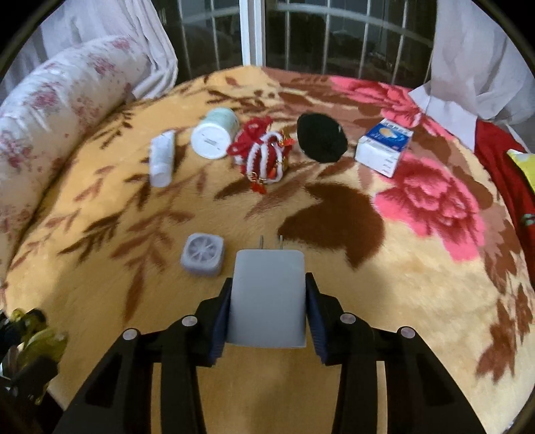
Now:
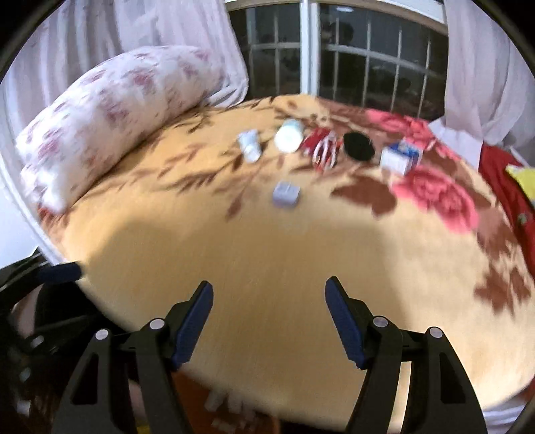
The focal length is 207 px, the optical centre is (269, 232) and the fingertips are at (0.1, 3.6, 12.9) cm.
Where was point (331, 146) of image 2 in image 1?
[276, 146]
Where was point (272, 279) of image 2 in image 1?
out of view
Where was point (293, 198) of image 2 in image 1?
[213, 263]
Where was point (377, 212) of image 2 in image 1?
[354, 256]
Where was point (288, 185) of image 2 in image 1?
[204, 239]
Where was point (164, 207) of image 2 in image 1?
[64, 288]
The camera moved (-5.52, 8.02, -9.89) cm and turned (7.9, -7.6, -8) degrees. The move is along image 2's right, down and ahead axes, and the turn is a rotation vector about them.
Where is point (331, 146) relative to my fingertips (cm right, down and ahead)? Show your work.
In image 1: (276, 146)
Lens distortion: too large to triangulate
Depth by eye ~ 27.8 cm
Right of the camera ~ 9.2 cm
Down from the camera ~ -12.7 cm
Offset = (right, down, depth) - fingertips = (9.2, -12.7, 27.8) - (0.1, 3.6, 12.9) = (9.1, -16.3, 14.9) cm
Would closing now pinch that exact spot? no
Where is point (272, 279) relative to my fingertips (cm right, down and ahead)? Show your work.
In image 1: out of view, so can't triangulate
Depth by eye ~ 15.9 cm
Right of the camera = (x - centre x) * depth / focal length = (272 - 269) * 15.9 / 207 = 0.2 cm
Down from the camera = (y - centre y) * depth / focal length = (279 - 232) * 15.9 / 207 = 3.6 cm
Offset = (right, down, depth) - fingertips = (0.2, 3.6, 15.9) - (0.1, 3.6, 12.9) = (0.1, 0.0, 3.0) cm
Would closing now pinch that exact spot? no
